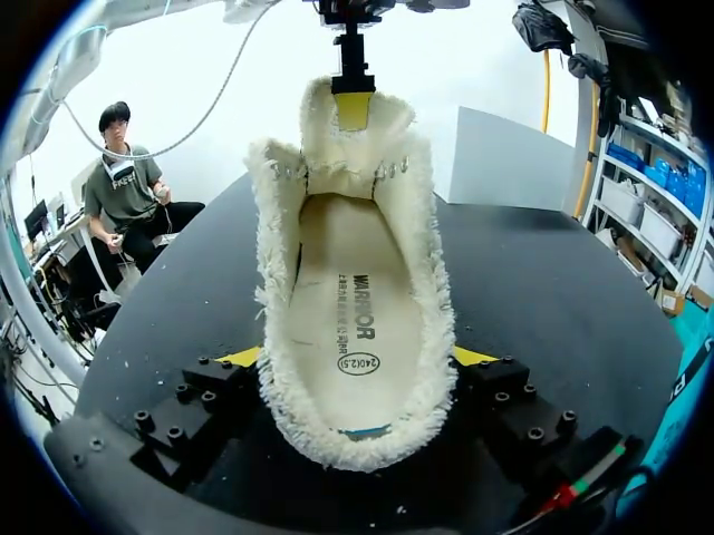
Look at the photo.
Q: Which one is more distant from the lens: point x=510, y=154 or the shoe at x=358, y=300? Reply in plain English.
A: Looks like point x=510, y=154.
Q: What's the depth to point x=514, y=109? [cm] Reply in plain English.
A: About 101.6cm.
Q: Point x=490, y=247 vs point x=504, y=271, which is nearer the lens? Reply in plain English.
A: Point x=504, y=271 is closer to the camera.
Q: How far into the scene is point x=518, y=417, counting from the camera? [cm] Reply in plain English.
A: Somewhere near 4.6cm.
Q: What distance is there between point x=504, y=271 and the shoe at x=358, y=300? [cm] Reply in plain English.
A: Around 14.6cm.
